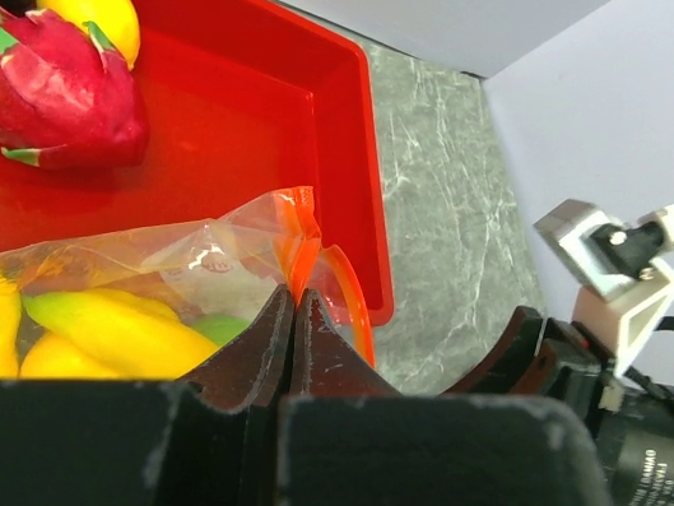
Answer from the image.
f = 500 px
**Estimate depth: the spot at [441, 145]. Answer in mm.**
699 mm

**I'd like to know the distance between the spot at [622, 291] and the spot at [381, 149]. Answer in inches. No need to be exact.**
17 in

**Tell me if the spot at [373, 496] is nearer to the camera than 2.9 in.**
yes

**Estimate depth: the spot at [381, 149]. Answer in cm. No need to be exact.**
62 cm

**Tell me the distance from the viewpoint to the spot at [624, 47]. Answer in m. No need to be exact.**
0.68 m

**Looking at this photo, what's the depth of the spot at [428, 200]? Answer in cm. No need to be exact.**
65 cm

